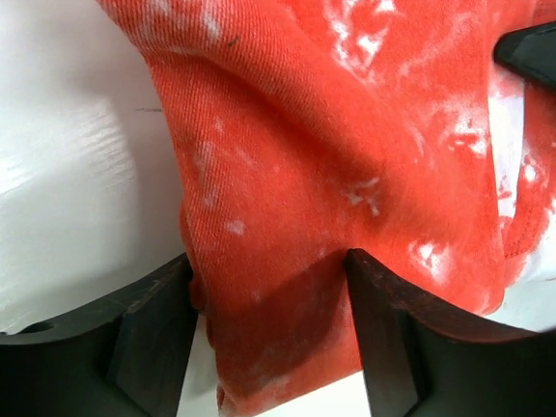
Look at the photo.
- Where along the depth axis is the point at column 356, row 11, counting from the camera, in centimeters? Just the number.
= 13.8
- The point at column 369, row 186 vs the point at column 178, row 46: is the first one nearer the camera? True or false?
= False
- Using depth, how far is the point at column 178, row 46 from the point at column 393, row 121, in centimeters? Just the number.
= 8.3
